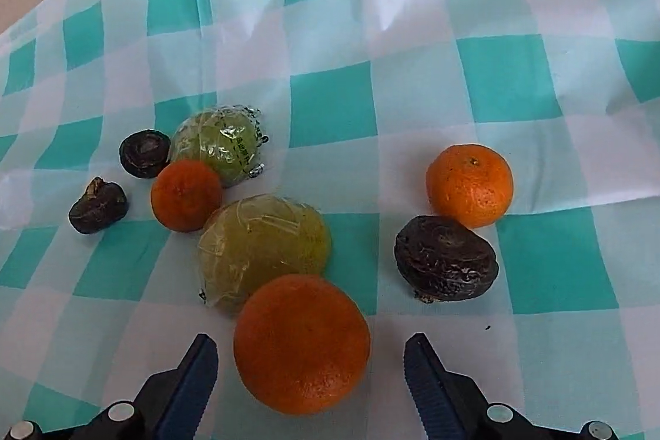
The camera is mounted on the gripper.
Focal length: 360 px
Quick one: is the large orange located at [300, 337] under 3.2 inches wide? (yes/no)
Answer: Yes.
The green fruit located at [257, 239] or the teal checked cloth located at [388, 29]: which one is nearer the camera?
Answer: The green fruit.
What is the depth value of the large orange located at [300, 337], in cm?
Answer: 10.3 centimetres.
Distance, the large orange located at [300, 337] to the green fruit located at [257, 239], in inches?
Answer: 2.1 inches.
